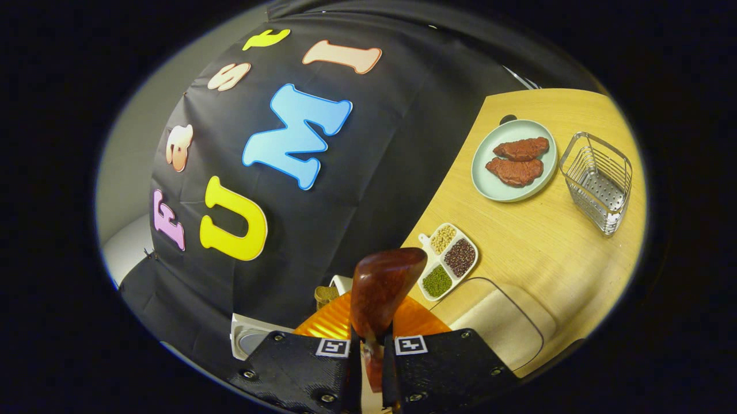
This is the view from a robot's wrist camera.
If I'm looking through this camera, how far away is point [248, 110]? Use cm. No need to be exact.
46cm.
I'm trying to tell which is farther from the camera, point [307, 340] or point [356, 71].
Point [356, 71].
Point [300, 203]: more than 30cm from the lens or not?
Yes.
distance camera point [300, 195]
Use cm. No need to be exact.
58cm.
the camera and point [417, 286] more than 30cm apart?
Yes.
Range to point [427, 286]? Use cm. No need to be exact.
37cm.
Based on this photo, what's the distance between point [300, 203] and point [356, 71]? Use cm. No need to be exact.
56cm.
